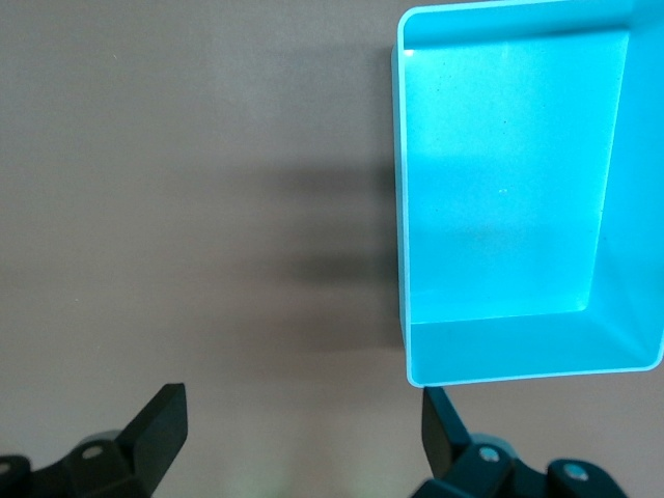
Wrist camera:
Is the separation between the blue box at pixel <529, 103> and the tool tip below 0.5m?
Yep

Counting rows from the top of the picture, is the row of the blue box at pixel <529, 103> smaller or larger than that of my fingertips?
Smaller

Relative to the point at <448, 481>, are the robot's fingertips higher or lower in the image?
Higher

